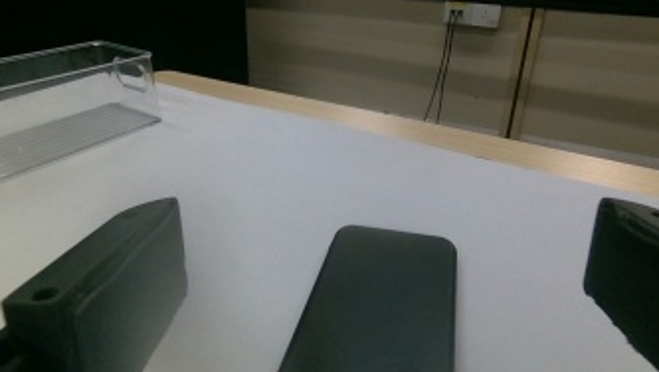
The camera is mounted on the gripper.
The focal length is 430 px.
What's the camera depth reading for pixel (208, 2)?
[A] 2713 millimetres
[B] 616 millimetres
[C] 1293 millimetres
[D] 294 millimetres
[C]
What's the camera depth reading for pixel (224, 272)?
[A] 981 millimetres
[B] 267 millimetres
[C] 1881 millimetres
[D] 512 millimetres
[B]
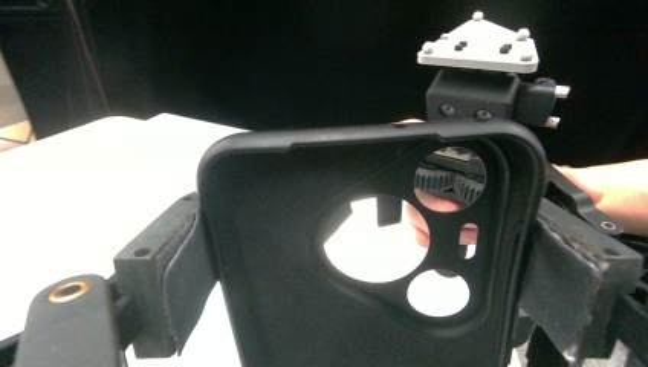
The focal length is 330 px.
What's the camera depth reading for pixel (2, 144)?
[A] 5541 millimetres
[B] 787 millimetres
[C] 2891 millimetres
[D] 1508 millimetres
[D]
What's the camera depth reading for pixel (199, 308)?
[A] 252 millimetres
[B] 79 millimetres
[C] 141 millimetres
[B]
